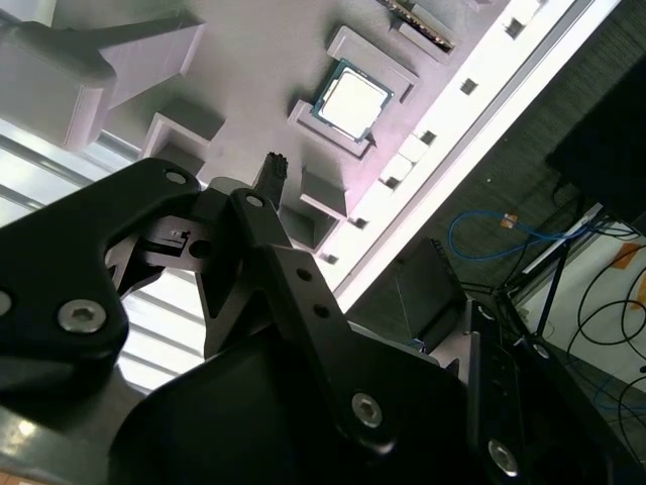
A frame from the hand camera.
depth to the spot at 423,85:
24.8 centimeters
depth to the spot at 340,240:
31.8 centimeters
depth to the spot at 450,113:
26.6 centimeters
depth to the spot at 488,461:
6.7 centimeters
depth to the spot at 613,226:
110.7 centimeters
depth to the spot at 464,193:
122.7 centimeters
